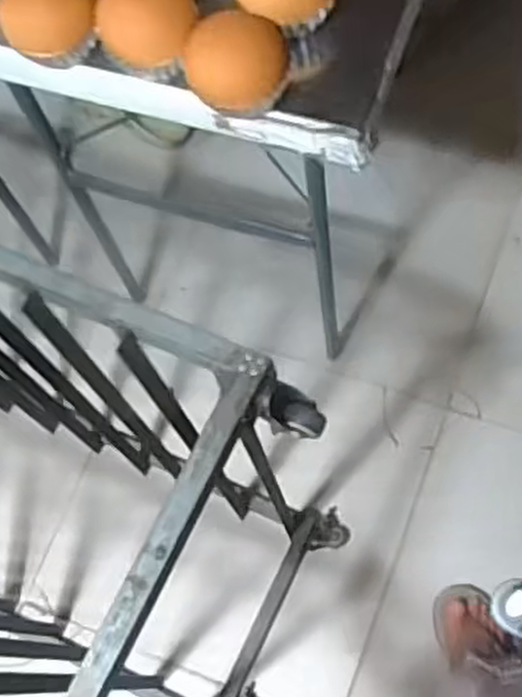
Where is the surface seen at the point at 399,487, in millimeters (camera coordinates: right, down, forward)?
(247, 249, 1326)

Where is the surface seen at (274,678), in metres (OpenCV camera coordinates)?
(0.022, 0.557, 1.220)

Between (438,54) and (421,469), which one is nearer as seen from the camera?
(421,469)

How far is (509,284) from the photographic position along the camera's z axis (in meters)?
1.444

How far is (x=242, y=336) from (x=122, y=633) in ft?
3.131

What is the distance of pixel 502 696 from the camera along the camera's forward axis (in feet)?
2.109

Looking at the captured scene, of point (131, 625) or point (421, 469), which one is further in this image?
point (421, 469)

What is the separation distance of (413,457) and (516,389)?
0.221 metres

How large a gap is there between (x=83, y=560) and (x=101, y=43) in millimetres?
878

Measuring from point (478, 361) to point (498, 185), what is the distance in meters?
0.379

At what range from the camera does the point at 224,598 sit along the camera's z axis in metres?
1.296

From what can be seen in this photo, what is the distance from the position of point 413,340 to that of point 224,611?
604mm

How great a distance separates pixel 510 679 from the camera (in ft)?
2.203

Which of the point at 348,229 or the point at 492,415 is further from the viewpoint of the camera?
the point at 348,229

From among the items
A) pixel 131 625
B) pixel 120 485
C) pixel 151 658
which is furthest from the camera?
pixel 120 485

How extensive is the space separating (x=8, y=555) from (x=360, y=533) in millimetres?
639

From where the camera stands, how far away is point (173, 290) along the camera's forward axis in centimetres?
153.1

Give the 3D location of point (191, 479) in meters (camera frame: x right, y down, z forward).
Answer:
(-0.057, 0.110, 0.627)

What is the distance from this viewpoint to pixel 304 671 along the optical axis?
1.230 m

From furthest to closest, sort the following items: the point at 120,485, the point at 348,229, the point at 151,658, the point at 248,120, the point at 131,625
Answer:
the point at 348,229 > the point at 120,485 > the point at 151,658 > the point at 248,120 > the point at 131,625

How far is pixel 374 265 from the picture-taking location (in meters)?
1.487

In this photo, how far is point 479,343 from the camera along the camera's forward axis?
4.595 ft

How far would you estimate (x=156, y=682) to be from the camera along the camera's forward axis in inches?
48.38
